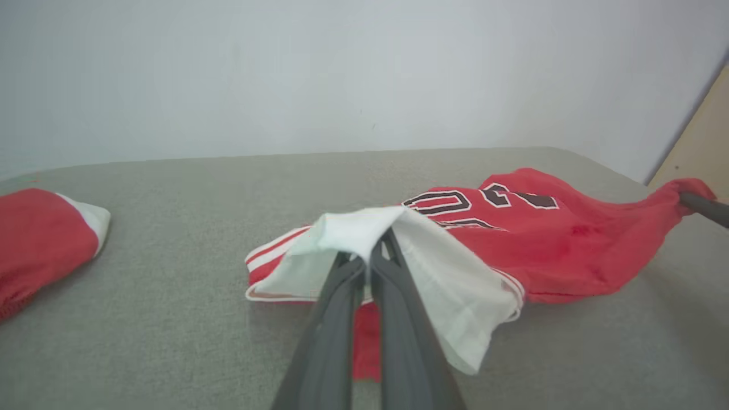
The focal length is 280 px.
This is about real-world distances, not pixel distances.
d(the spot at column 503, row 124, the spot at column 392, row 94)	35.4 centimetres.
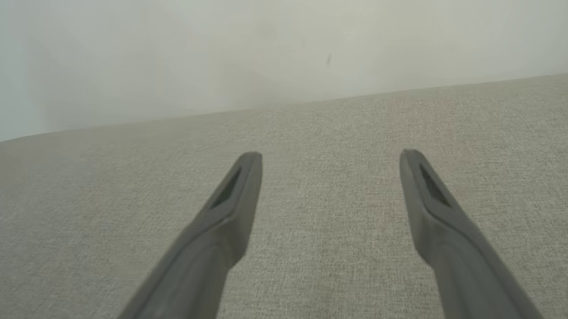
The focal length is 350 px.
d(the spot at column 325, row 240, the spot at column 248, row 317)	5.7 centimetres.
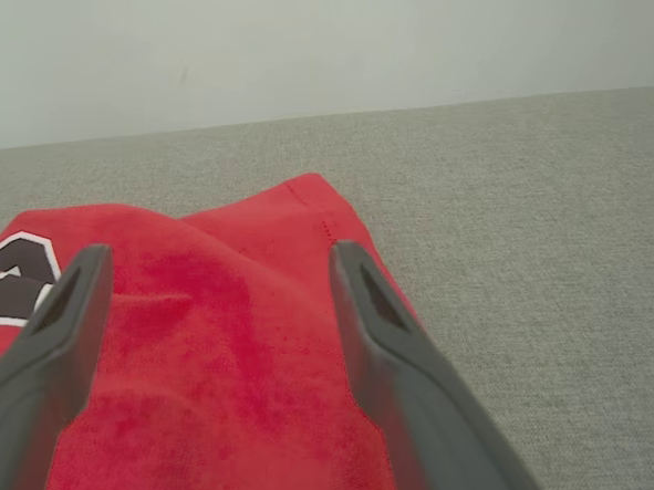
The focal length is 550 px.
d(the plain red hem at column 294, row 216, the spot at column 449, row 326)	8.6 centimetres.
